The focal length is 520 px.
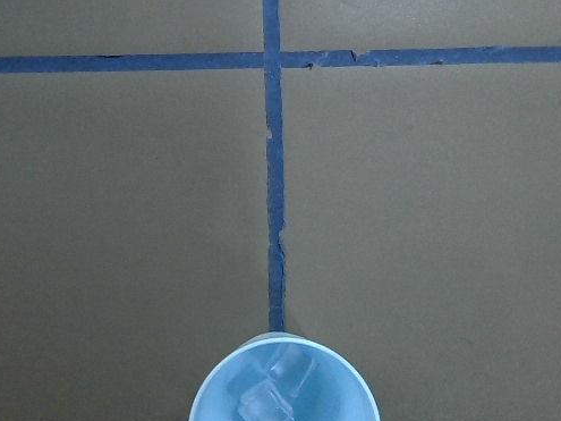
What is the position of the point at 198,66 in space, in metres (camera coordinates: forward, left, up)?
(0.306, 0.048, 0.085)

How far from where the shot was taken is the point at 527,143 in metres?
0.31

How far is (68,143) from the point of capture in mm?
299

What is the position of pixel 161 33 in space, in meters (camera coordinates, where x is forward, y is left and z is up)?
(0.306, 0.071, 0.105)

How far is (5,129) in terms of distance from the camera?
0.30 metres

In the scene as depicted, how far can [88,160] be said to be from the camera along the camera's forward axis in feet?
0.98

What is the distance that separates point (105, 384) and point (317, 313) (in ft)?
0.41

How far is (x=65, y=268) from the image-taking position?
294 mm

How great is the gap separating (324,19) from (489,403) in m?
0.24

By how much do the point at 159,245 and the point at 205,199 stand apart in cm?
3.7

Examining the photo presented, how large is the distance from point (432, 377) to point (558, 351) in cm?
7.3

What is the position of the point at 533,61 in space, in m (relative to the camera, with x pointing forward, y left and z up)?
(0.315, -0.150, 0.088)

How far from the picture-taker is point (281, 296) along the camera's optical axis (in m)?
0.30

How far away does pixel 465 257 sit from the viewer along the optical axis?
305 millimetres

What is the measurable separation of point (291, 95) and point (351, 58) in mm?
42

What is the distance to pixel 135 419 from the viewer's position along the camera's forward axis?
289mm

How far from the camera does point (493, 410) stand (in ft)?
0.98

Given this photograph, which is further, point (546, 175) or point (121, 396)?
point (546, 175)

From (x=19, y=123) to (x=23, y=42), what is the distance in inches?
1.92
